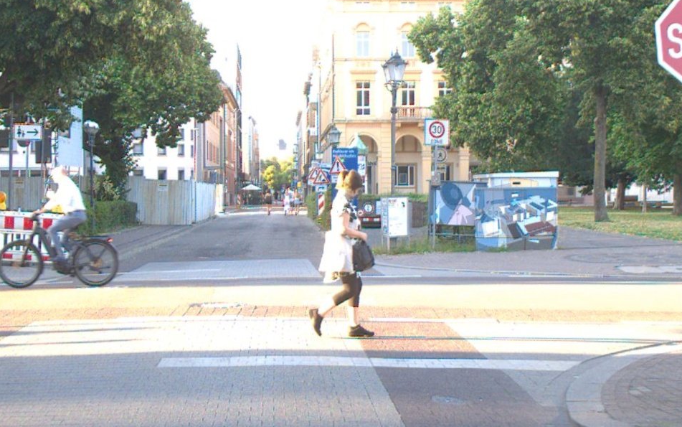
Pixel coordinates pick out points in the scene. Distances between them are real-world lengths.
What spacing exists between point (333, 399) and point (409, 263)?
15.4 metres

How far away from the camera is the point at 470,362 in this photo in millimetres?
10498

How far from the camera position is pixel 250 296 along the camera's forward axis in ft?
51.8

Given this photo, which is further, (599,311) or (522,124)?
(522,124)

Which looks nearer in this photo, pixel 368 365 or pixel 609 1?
pixel 368 365

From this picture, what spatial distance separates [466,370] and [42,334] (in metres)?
4.90

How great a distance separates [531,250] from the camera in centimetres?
2620

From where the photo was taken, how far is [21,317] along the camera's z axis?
14.1 meters

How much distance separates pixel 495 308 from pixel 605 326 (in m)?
1.81

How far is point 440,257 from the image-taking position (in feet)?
82.1

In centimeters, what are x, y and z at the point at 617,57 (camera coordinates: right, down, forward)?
(896, -482, 3773)

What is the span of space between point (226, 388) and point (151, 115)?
131ft

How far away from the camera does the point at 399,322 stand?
13189mm

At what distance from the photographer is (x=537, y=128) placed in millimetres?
60636

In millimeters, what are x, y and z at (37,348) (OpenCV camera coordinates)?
(-2998, 1273, 11395)

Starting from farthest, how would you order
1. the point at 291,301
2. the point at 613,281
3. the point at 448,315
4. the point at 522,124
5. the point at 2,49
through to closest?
the point at 522,124, the point at 2,49, the point at 613,281, the point at 291,301, the point at 448,315

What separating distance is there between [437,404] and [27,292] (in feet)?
33.1

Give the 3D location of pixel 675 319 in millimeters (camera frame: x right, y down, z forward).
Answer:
(3953, 1197, 13839)

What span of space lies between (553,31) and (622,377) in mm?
28784

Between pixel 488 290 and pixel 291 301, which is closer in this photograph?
pixel 291 301

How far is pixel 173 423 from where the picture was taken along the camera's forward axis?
25.4ft

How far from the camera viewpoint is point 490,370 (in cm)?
1008

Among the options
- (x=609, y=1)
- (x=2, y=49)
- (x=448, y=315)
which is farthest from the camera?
(x=609, y=1)
